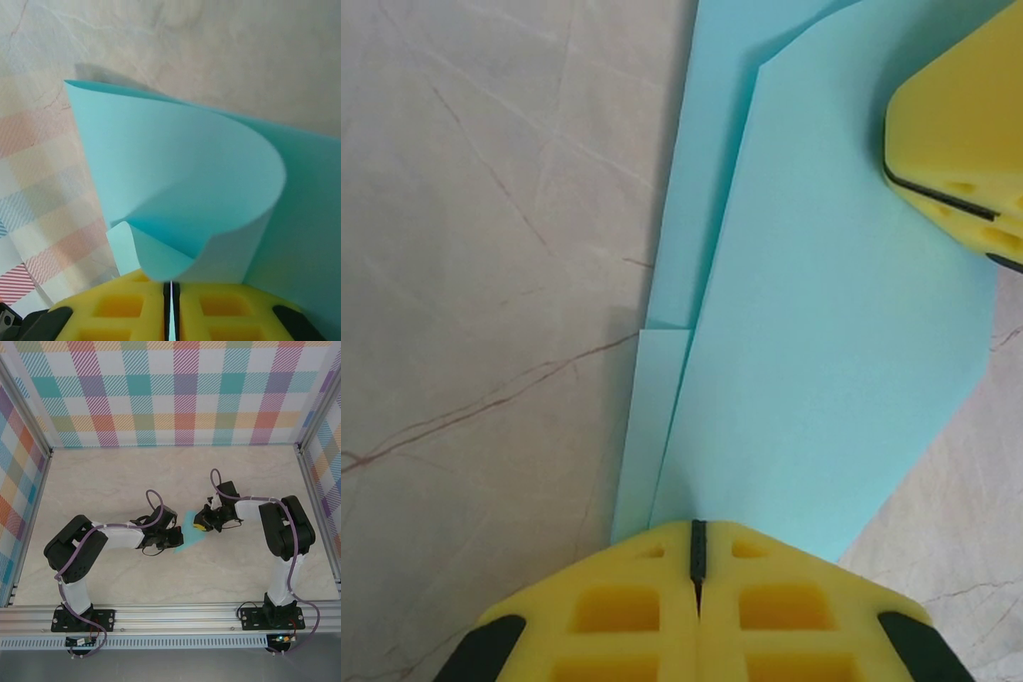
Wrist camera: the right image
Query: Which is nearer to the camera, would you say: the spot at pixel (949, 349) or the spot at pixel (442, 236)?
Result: The nearer one is the spot at pixel (442, 236).
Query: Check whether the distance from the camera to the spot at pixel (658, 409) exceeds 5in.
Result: No
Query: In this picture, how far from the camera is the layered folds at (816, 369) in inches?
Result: Close to 4.1in.
